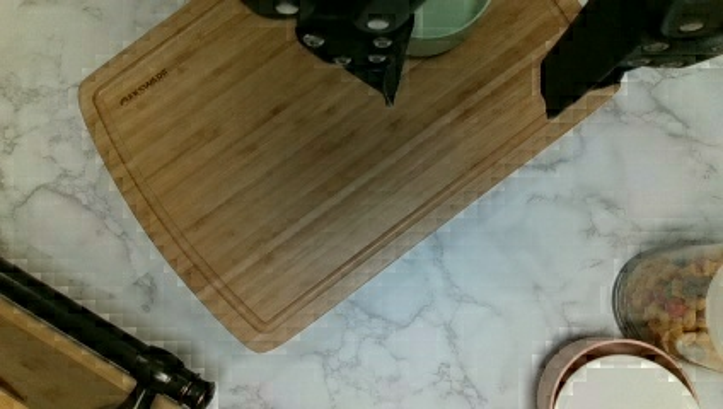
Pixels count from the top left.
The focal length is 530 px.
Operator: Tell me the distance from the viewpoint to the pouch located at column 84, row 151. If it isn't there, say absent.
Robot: absent
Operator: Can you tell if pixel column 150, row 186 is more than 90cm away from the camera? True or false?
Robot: False.
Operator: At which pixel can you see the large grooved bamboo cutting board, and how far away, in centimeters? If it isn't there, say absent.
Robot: column 290, row 171, 45.9cm
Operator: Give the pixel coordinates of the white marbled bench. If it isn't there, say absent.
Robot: column 512, row 282
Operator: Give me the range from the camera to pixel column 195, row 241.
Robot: It's about 45.2cm away.
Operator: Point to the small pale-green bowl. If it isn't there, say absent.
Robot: column 444, row 26
